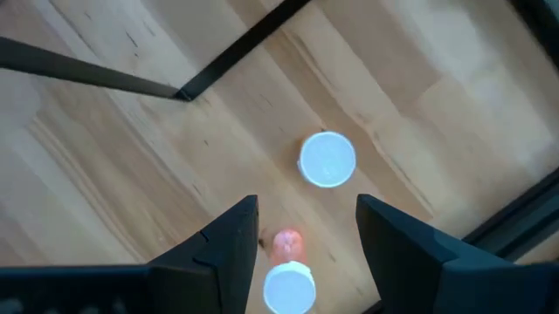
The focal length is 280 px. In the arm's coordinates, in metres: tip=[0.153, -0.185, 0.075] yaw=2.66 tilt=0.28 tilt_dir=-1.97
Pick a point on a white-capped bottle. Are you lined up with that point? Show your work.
White-capped bottle: at (327, 160)
Going straight down, the gripper lands at: (302, 174)
Offset right in the image ≈ 0.009 m
Offset up in the image ≈ 0.015 m
Image right, in the arm's axes = (cos(yaw), sin(yaw)) = (cos(2.66), sin(2.66)) = (-0.886, 0.463)
Image up, in the arm's axes = (-sin(yaw), cos(yaw)) = (-0.463, -0.886)
Move = offset right · image right + offset up · image up = 0.009 · (-0.886, 0.463) + 0.015 · (-0.463, -0.886) = (-0.015, -0.009) m
Target = tip + move = (0.153, -0.185) + (-0.015, -0.009) = (0.138, -0.194) m
Length of the move = √((-0.015)² + (-0.009)²) = 0.017 m
Lined up (within 0.02 m)? 0.017 < 0.02, so yes
